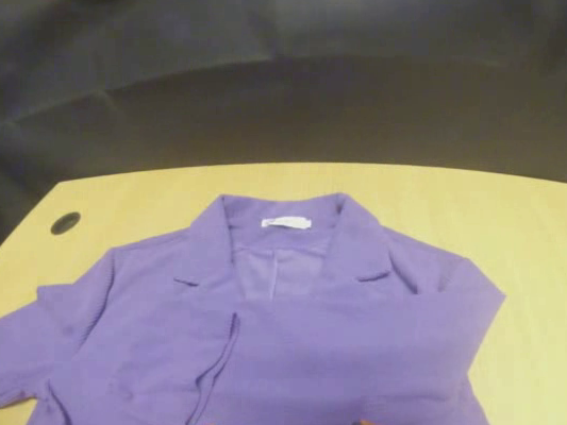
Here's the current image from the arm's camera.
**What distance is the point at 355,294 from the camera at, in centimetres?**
around 28 cm

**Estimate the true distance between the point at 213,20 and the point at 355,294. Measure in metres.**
around 0.42 m

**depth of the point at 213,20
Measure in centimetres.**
around 38 cm

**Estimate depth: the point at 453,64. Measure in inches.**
around 15 in

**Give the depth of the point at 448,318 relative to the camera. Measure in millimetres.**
around 228 mm

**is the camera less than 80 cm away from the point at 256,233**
yes

